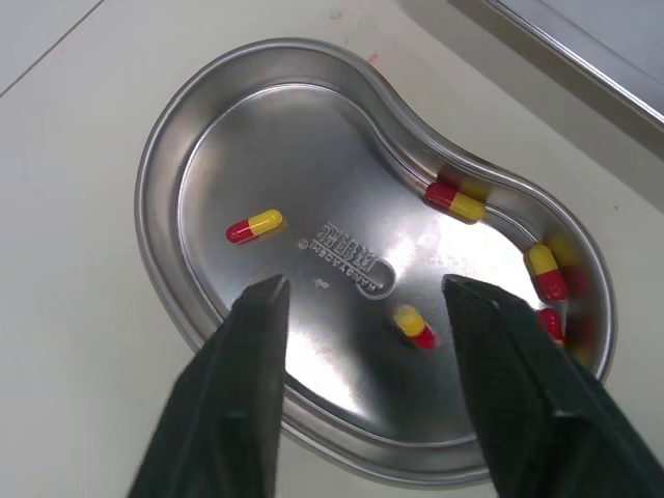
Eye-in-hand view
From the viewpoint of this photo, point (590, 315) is 129 millimeters away.
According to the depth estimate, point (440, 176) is 149 millimeters from the camera.
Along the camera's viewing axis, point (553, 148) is 155 millimeters out.
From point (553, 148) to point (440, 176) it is 47 millimeters.
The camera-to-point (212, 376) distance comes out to 68 millimeters.
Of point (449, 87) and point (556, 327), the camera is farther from point (449, 87).
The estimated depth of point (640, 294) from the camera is 144 millimeters.
